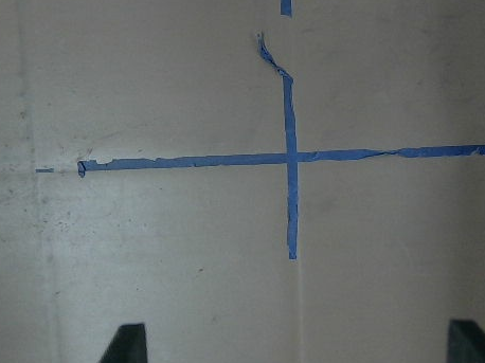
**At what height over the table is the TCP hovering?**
317 millimeters

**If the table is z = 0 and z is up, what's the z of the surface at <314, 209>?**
0 millimeters

